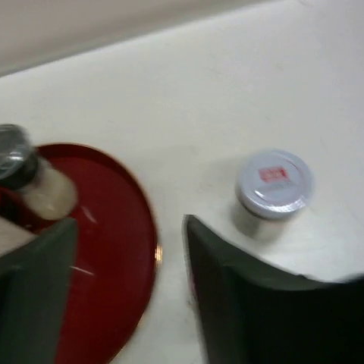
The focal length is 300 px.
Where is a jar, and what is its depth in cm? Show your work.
Pixel: (272, 182)
Opposite edges: (242, 169), (292, 215)
Size in pixels = √((292 − 242)² + (215 − 169)²) = 68 px
True size ≈ 5.7 cm
Distance = focal length × true size / size in pixels = 300 × 5.7 / 68 = 25.1 cm
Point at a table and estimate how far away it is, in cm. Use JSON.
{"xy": [214, 92], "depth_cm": 42.9}
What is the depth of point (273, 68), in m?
0.426
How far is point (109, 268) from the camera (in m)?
0.347
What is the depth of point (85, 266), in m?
0.354
